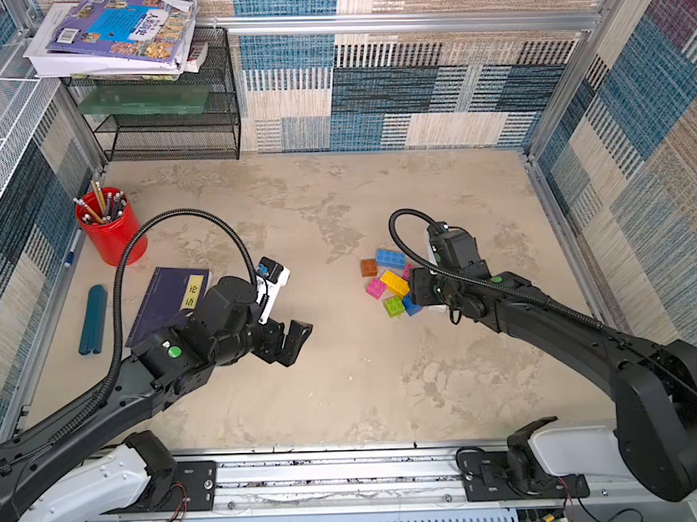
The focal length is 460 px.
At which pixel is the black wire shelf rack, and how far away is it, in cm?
(196, 112), 96.2 cm
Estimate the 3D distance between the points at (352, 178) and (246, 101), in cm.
33.6
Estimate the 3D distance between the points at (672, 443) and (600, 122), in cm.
77.4
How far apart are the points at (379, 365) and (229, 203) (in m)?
0.525
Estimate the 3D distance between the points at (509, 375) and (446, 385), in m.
0.124
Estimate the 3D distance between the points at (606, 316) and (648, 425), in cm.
65.8
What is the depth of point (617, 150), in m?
0.955
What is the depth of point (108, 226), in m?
0.920
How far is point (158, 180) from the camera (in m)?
1.189
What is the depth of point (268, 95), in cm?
113.3
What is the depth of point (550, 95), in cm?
113.8
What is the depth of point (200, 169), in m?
1.210
